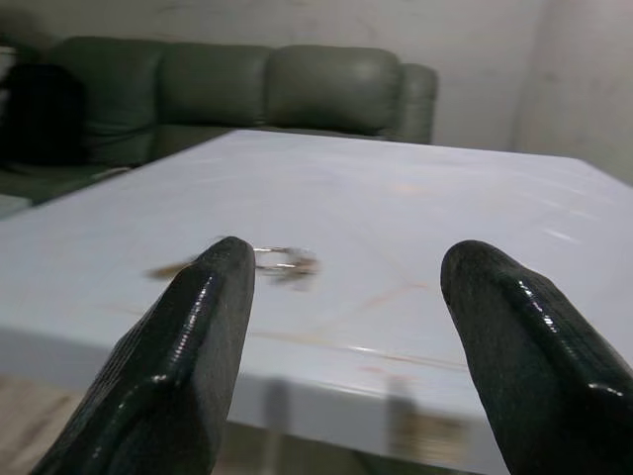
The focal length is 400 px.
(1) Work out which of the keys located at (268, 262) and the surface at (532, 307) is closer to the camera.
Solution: the surface at (532, 307)
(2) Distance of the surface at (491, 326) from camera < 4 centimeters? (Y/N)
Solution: N
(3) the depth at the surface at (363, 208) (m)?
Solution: 0.469 meters
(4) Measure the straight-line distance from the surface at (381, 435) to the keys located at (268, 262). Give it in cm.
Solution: 16.5 centimeters
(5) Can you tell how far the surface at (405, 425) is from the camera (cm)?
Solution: 19.0 centimeters
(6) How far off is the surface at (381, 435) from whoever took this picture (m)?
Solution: 0.192 meters
